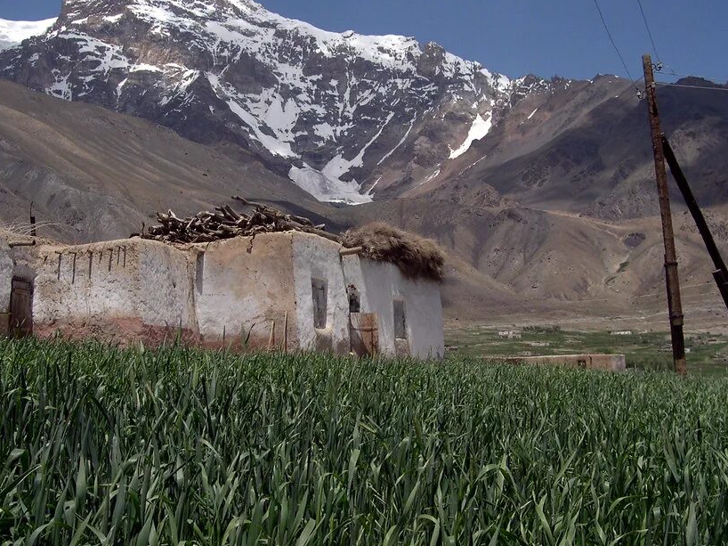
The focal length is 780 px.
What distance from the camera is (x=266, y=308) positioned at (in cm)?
1203

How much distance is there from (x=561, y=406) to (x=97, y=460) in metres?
4.25

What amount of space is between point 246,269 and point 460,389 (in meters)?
6.26

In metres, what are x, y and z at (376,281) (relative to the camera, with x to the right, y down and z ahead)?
(0.22, 0.17, 14.73)

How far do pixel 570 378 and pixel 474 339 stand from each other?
128 feet

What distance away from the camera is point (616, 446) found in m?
4.37

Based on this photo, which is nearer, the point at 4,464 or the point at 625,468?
the point at 4,464

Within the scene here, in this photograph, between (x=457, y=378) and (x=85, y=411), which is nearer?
(x=85, y=411)

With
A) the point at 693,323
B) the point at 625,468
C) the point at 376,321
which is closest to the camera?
the point at 625,468

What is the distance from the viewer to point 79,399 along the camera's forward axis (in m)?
3.54

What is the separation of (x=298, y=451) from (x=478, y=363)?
8795mm

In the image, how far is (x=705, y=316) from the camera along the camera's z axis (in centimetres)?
5639

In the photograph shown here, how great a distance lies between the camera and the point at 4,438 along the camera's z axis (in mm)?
3299

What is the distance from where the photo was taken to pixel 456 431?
14.2ft

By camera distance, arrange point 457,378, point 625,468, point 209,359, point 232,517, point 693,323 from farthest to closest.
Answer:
point 693,323
point 457,378
point 209,359
point 625,468
point 232,517

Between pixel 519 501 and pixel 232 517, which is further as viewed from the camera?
pixel 519 501

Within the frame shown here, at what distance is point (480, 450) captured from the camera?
3.93m

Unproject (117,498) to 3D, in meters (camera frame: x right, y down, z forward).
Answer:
(-0.72, 0.66, 2.26)

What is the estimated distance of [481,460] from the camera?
3535mm

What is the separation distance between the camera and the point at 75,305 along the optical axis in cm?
1100

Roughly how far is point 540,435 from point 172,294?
814cm

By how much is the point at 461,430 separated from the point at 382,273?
10575mm

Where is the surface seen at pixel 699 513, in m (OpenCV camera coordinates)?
(1.25, 0.90, 2.98)
